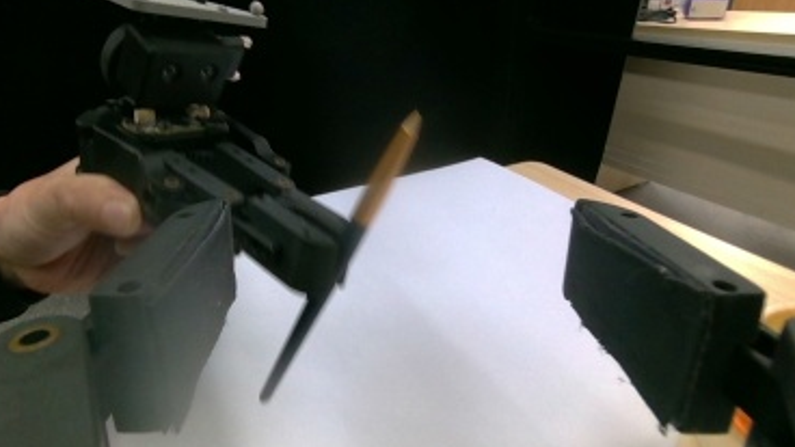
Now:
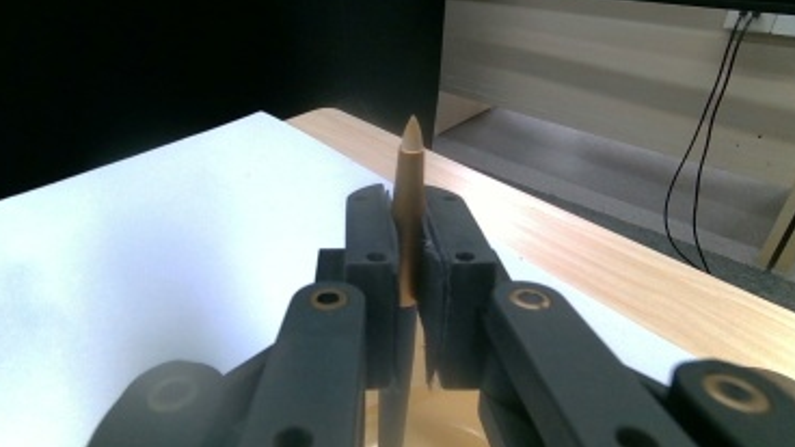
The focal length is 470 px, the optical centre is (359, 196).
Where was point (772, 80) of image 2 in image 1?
out of view
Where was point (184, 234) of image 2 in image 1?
[451, 247]
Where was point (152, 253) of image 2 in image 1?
[429, 258]
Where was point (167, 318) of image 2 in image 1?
[463, 309]
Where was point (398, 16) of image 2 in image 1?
[569, 84]
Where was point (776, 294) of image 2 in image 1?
out of view
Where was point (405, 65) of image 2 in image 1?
[568, 131]
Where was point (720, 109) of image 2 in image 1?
out of view
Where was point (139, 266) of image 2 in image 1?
[422, 266]
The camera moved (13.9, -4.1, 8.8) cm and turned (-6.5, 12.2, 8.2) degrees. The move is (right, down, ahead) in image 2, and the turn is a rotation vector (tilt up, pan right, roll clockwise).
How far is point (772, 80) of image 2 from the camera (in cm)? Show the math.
In image 1: out of view, so can't triangulate
Depth ≈ 102.1 cm
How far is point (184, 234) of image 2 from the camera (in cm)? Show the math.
In image 1: (451, 247)
Lens distortion: small
With the camera's turn undone = (451, 247) rotated by (6.5, -12.2, -8.2) degrees = (352, 187)
Parallax in x = 352 − 184 = 168 px
Pixels from centre = 352 − 359 = -7 px
Depth = (focal length × move right − pixels from centre × move ahead) / parallax = (470 × 13.9 − (-7) × 8.8) / 168 = (6533 − (-61.6)) / 168 = 6594.6 / 168 = 39.3 cm
